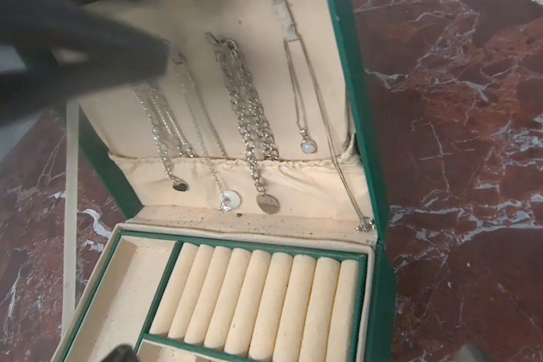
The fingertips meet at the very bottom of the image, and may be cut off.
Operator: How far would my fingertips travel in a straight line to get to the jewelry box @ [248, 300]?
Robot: 0.155 meters
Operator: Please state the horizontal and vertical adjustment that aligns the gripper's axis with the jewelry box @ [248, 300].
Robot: 0.033 meters left, then 0.101 meters down
